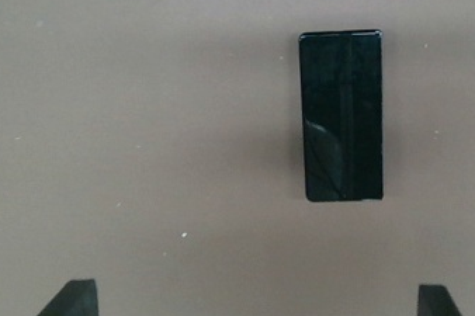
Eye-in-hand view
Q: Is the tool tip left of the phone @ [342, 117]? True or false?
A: True.
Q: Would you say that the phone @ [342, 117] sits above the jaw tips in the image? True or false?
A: True.
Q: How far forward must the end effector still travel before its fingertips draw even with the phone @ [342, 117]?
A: 32.2 centimetres or so.
